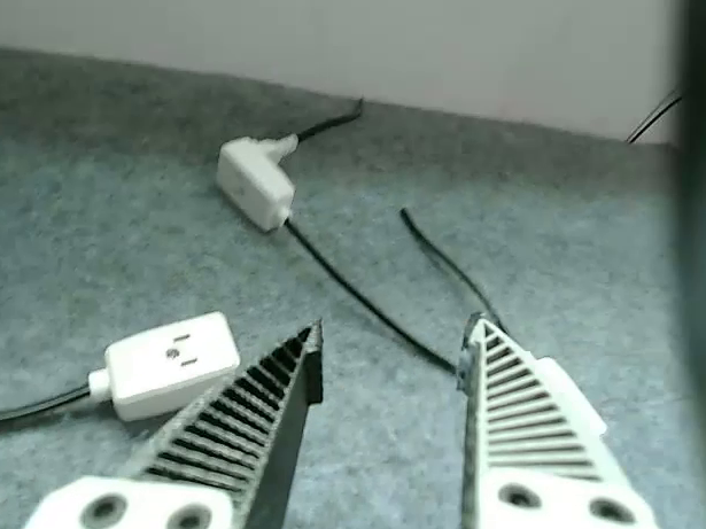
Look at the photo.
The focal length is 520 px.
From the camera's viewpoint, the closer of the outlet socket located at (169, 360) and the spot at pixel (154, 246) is the outlet socket located at (169, 360).
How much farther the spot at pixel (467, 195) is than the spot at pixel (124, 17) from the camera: 6 centimeters.
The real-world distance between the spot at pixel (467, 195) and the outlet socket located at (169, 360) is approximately 27 centimeters.
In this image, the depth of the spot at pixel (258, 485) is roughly 8 centimeters.
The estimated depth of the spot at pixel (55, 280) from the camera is 24 centimeters.
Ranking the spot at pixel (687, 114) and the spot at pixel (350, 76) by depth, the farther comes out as the spot at pixel (687, 114).
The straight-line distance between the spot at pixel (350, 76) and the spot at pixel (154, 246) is 24 centimeters.
